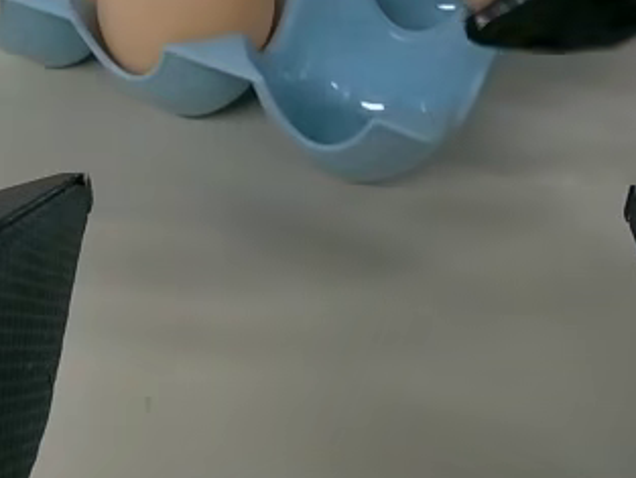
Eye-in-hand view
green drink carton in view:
No
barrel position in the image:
Barrel not visible
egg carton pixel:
column 356, row 82
